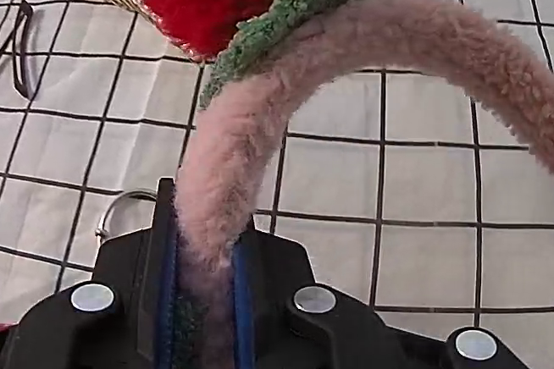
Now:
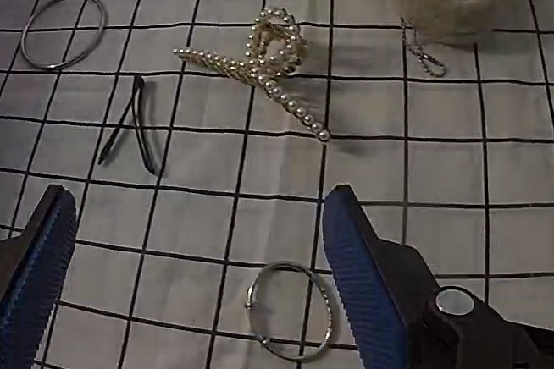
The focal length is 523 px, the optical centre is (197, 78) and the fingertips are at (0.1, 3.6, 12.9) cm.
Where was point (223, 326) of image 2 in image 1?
[73, 256]
